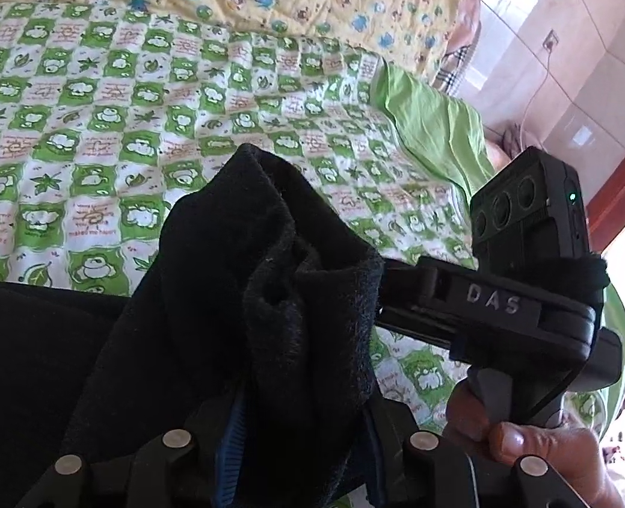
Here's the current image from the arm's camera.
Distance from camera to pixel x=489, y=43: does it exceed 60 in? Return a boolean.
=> False
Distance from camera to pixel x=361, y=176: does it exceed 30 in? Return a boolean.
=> False
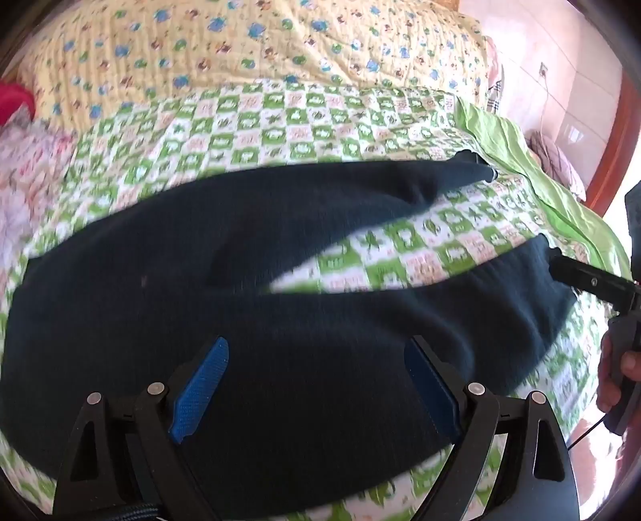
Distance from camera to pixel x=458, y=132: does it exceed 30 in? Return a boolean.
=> False
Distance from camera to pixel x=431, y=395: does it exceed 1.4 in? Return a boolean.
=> True
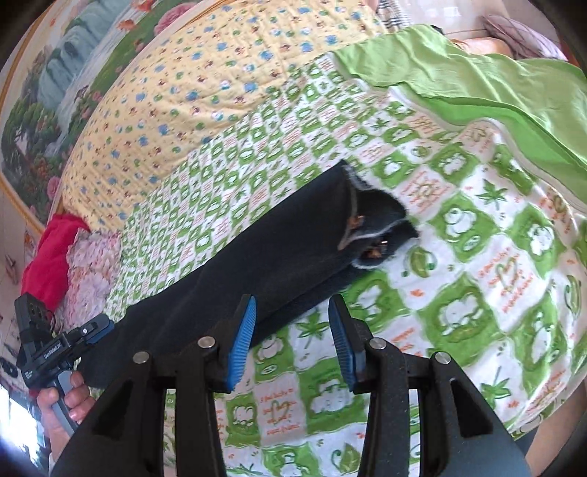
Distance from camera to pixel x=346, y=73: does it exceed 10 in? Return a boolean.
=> True
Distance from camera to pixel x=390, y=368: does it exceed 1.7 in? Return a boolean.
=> True
